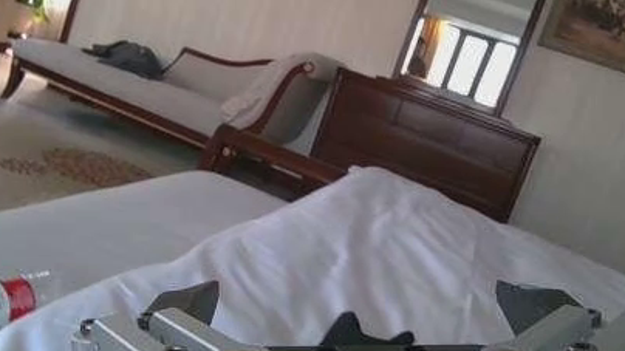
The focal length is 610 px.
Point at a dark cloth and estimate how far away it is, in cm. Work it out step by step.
Pixel: (135, 59)
Edge pixels: (93, 44), (161, 67)
Apparent size = √((161 - 93)² + (67 - 44)²) = 72 px
Real size ≈ 48.0 cm
Depth = focal length · real size / apparent size = 610 · 48.0 / 72 = 406.7 cm
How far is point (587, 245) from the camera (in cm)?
350.6
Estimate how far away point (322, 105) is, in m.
3.545
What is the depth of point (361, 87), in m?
3.340
